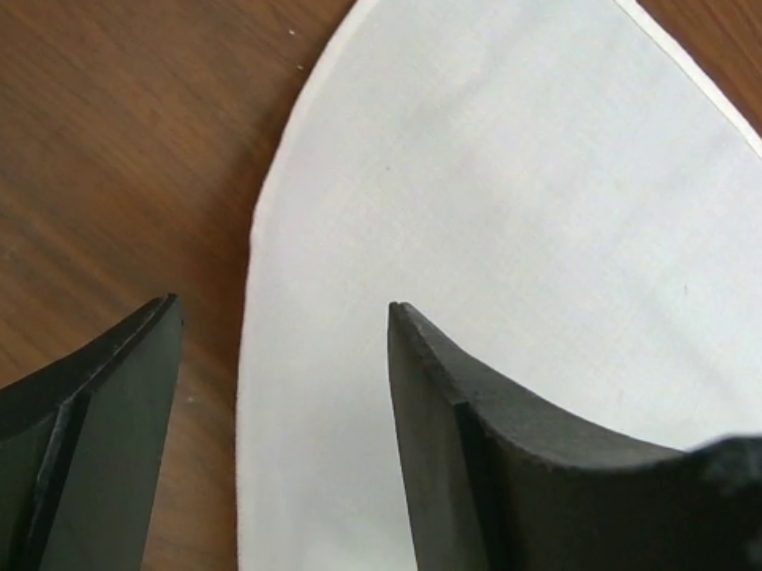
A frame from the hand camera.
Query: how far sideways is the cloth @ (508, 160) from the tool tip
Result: Right: 11.3 centimeters.
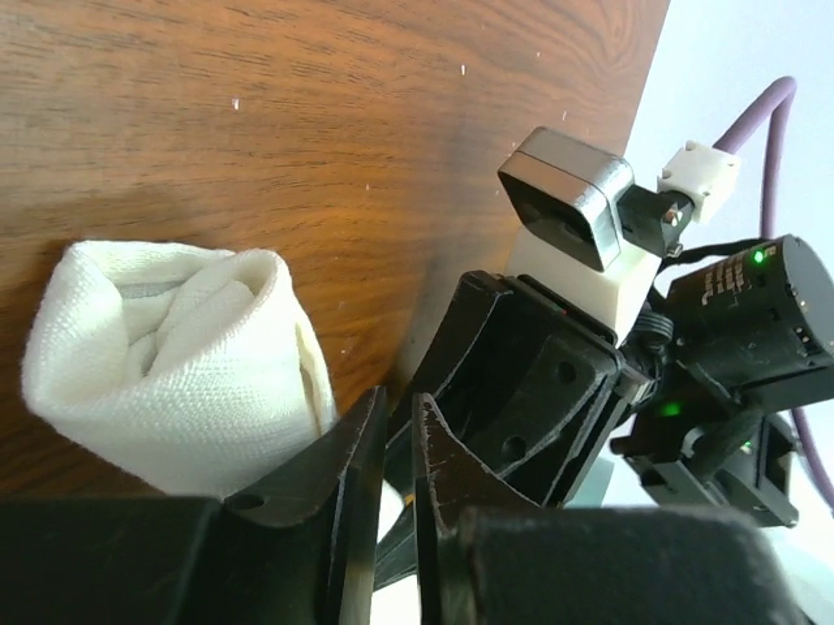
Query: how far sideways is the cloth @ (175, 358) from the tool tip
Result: Left: 3.5 centimeters.
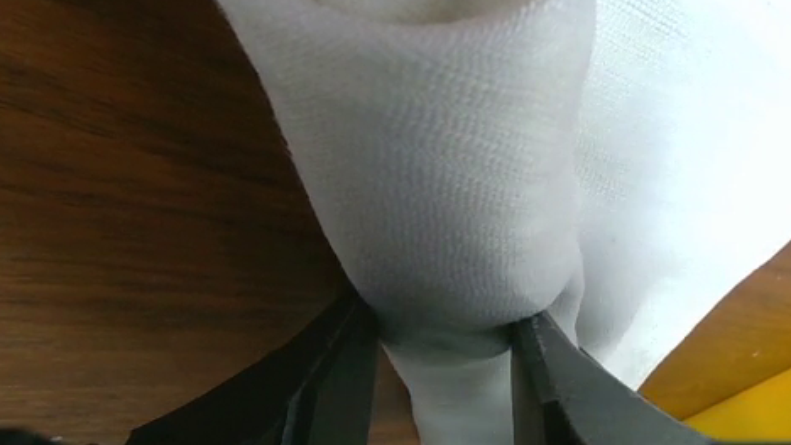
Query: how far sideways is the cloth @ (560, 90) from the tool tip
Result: Right: 2.0 centimeters.
